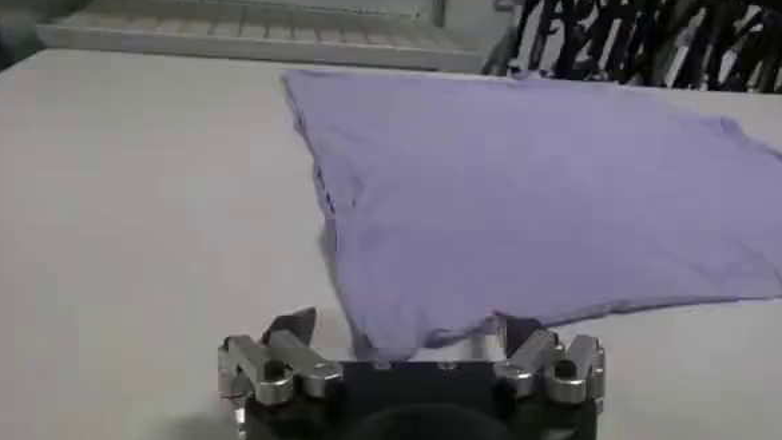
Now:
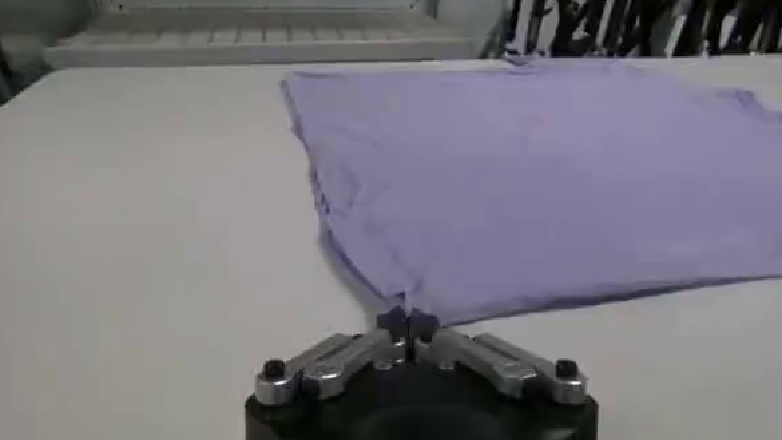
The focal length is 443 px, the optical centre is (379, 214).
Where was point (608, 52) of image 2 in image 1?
[610, 78]
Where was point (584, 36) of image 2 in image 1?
[588, 59]
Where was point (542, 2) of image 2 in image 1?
[548, 21]
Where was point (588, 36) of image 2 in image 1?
[592, 60]
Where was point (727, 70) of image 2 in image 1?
[725, 103]
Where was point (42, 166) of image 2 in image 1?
[16, 151]
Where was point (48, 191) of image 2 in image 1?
[19, 180]
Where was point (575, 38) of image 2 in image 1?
[579, 60]
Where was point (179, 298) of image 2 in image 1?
[147, 310]
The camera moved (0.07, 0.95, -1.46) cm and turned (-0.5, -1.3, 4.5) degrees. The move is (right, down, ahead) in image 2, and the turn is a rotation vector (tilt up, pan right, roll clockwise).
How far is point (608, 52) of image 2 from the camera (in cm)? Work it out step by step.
In image 1: (610, 78)
Lens distortion: small
Without the rotation = (610, 78) rotated by (0.5, 1.3, -4.5) degrees = (612, 54)
Shift in x = 612 - 608 = 4 px, too small to triangulate
Estimated depth ≈ 127.7 cm
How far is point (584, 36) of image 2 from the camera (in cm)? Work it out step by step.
In image 1: (588, 59)
Lens distortion: small
Without the rotation = (588, 59) rotated by (0.5, 1.3, -4.5) degrees = (588, 36)
Shift in x = 588 - 584 = 4 px, too small to triangulate
Estimated depth ≈ 121.3 cm
